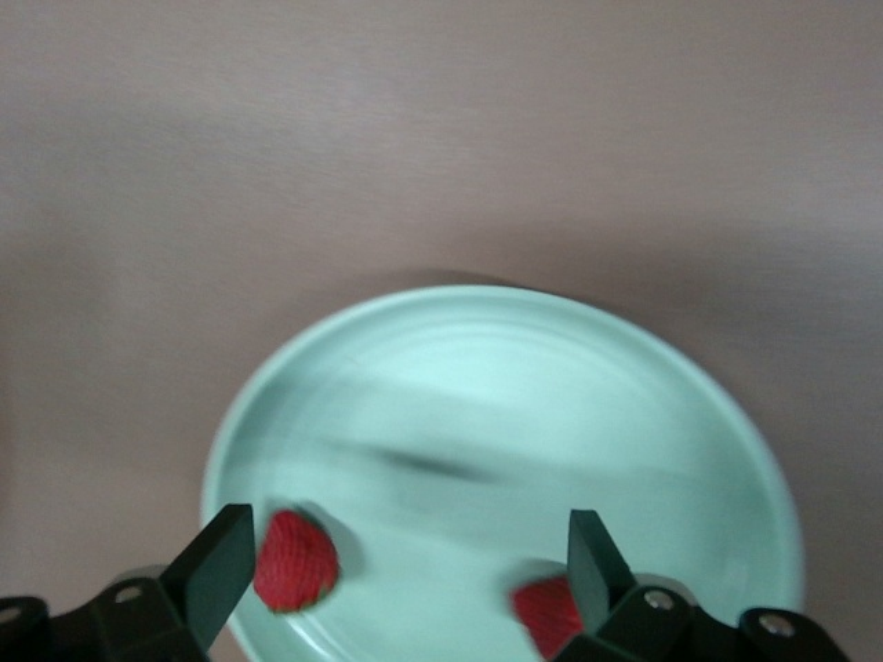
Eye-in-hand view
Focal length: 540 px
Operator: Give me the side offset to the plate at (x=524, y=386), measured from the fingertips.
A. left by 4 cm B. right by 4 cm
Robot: B. right by 4 cm
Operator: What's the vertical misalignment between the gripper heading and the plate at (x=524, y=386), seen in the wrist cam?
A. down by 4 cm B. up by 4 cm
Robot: B. up by 4 cm
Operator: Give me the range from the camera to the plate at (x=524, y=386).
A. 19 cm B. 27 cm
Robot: A. 19 cm
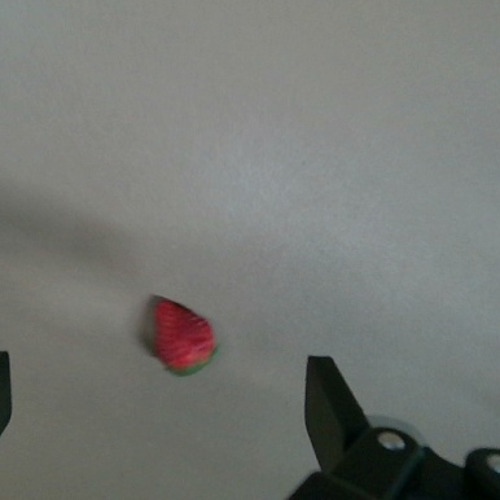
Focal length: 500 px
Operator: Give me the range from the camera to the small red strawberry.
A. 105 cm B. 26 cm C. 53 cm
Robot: B. 26 cm
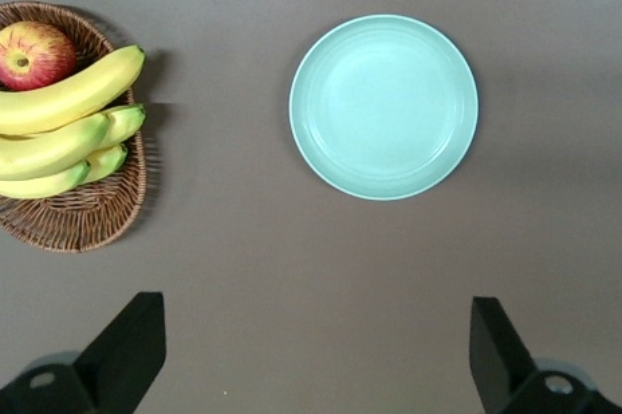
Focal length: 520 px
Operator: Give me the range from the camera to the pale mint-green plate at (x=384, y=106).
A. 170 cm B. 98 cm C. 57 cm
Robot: C. 57 cm
